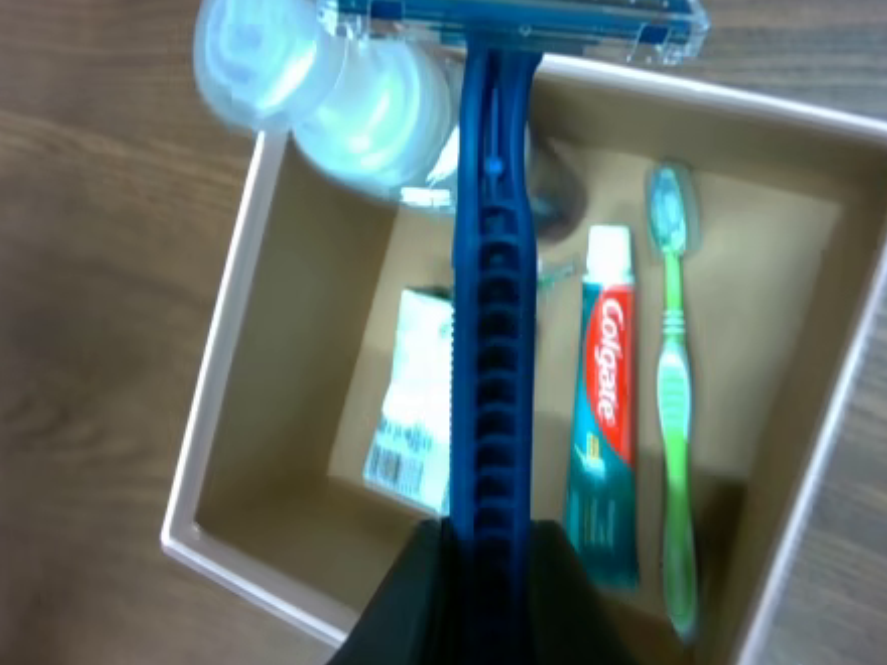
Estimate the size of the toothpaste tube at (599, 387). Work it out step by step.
Real span ≈ 14.6 cm
Edge pixels: (597, 226), (602, 583)
Apparent span = √((602 − 597)² + (583 − 226)²) = 357 px
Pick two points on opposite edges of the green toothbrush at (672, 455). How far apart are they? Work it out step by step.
Real span ≈ 18.6 cm
Edge pixels: (672, 164), (672, 623)
Apparent span = 623 − 164 = 459 px
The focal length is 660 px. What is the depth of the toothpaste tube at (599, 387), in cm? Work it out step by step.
Depth = focal length × real span ÷ apparent span = 660 × 14.6 ÷ 357 = 27.0 cm
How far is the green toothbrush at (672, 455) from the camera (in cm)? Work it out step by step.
Depth = focal length × real span ÷ apparent span = 660 × 18.6 ÷ 459 = 26.7 cm
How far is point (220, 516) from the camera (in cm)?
24.6
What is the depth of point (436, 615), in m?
0.07
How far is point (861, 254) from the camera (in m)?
0.18
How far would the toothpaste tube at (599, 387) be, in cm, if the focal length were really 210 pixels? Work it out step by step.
Depth = focal length × real span ÷ apparent span = 210 × 14.6 ÷ 357 = 8.6 cm
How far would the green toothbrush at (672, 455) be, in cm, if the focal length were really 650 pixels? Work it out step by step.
Depth = focal length × real span ÷ apparent span = 650 × 18.6 ÷ 459 = 26.3 cm
